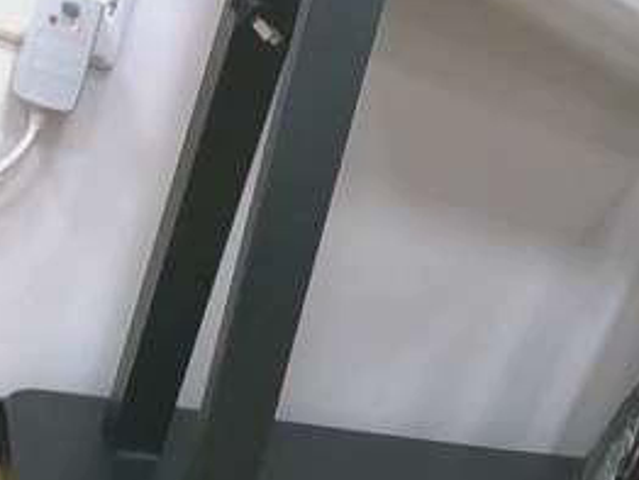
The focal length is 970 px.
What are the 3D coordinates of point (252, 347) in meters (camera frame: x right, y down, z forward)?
(-0.038, 0.063, 0.573)

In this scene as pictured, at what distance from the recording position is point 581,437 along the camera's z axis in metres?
1.111

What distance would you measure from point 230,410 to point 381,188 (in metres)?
0.379

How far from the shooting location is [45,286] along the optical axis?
2.736 ft

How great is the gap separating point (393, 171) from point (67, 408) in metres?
0.348

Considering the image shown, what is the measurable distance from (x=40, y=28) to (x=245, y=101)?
0.499 feet

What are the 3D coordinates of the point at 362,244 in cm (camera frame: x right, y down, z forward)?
(4.1, 0.6, 92.0)

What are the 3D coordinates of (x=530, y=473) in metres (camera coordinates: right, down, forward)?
(0.220, 0.247, 0.982)

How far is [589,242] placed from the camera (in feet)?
3.317

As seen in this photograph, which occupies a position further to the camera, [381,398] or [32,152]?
[381,398]

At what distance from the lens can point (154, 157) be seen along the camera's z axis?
827 mm

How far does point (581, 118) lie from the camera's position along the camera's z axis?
951 millimetres

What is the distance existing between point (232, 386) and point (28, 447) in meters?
0.241

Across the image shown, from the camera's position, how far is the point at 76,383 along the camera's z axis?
2.853 feet

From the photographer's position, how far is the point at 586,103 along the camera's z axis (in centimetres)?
94.7

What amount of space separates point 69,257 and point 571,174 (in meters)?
0.483

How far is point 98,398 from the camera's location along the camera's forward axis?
850 mm

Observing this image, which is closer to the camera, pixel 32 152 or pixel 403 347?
pixel 32 152

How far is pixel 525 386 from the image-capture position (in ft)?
3.452

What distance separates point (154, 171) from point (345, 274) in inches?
7.88
